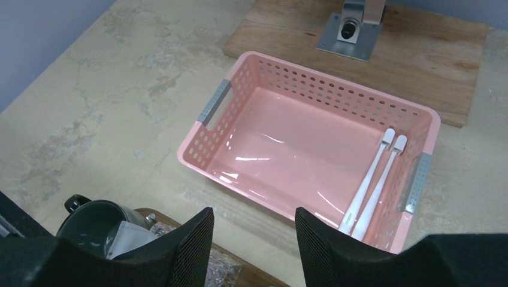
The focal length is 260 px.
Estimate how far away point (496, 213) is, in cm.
35.2
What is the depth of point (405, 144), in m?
0.392
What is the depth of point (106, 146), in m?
0.475
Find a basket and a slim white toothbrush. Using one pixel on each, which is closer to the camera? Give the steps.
Basket: pixel (286, 147), depth ≈ 42.7 cm
Slim white toothbrush: pixel (351, 213), depth ≈ 36.8 cm
Comparison: 36.8 < 42.7
Closer: slim white toothbrush
